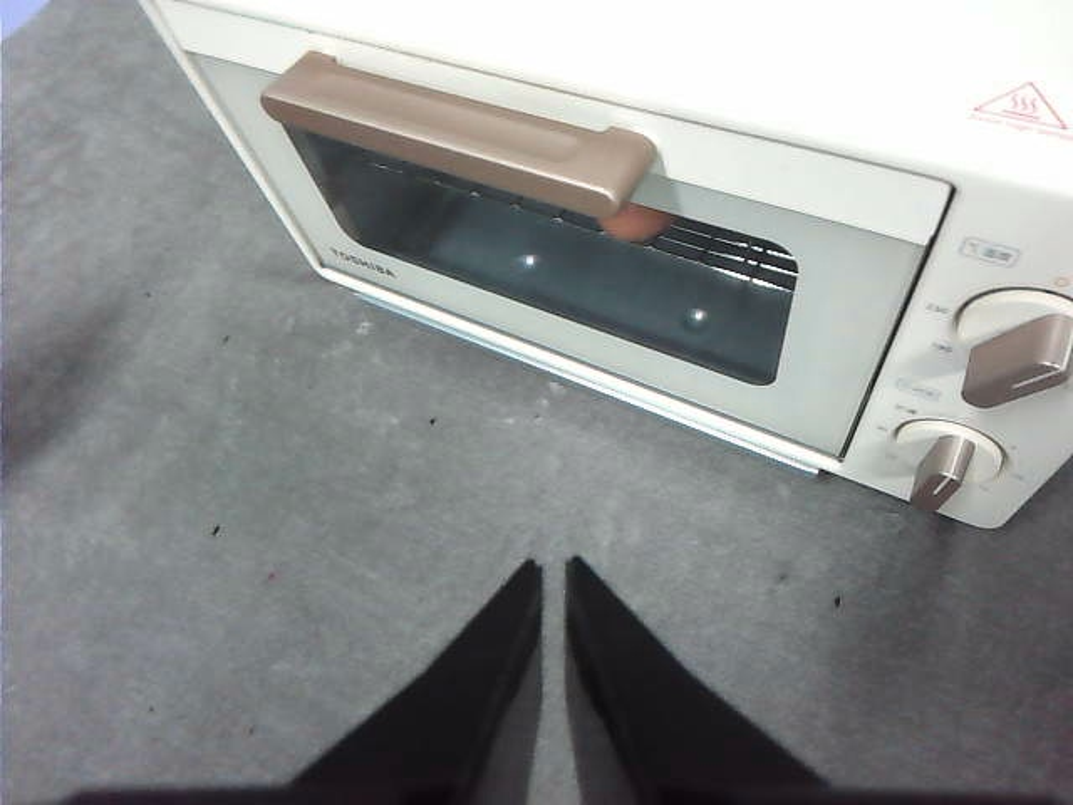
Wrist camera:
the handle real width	2.6 centimeters
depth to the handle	23.2 centimeters
